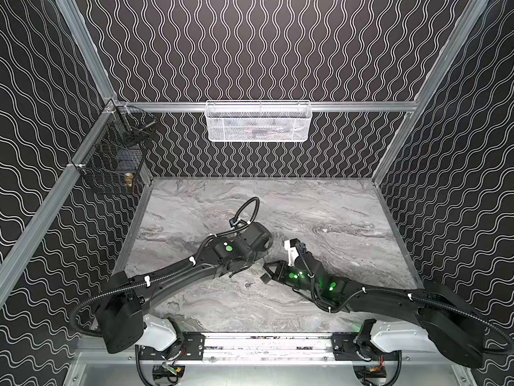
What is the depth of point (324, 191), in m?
1.176
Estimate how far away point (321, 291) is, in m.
0.631
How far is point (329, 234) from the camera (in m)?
1.020
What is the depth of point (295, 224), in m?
1.056
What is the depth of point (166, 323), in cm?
63.0
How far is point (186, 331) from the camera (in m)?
0.792
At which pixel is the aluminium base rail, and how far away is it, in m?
(254, 348), 0.769 m
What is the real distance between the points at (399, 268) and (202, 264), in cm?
80.9
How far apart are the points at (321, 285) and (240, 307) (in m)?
0.337
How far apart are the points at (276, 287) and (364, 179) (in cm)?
74.5
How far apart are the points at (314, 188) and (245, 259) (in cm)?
71.5
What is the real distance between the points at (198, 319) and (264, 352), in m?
0.242
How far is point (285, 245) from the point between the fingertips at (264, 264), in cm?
10.2
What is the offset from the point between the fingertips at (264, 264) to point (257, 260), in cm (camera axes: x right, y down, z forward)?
-2.6, -3.7, -9.6
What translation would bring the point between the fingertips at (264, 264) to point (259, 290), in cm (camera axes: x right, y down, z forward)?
-1.5, 11.2, 6.3
